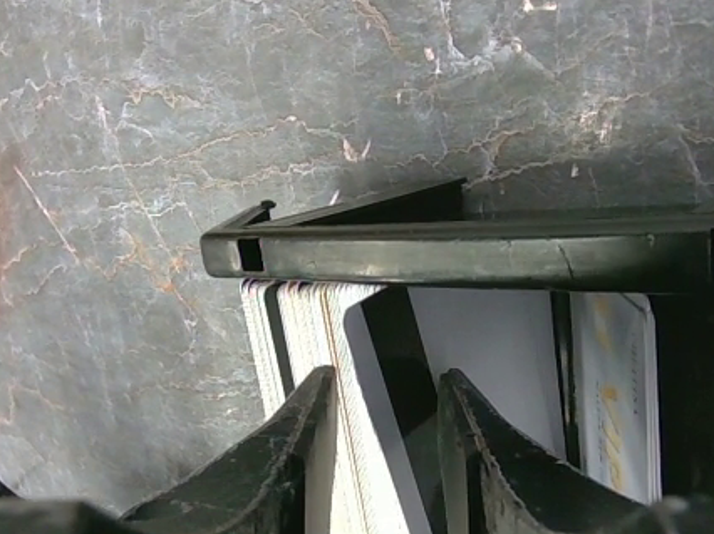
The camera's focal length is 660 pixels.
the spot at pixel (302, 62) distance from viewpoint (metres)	0.218
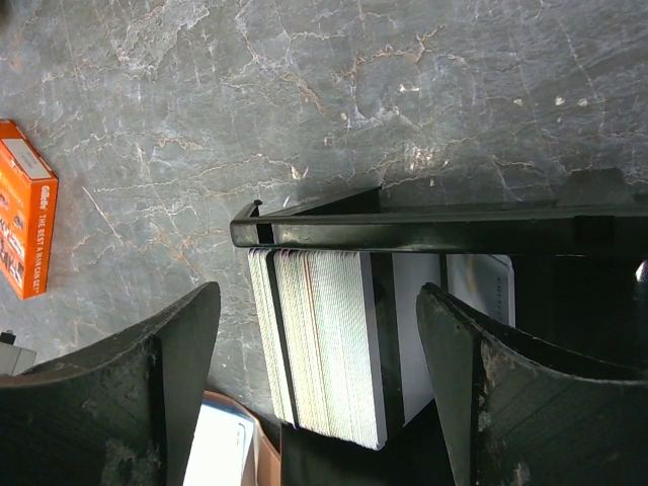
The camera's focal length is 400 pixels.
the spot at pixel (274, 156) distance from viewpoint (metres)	0.221
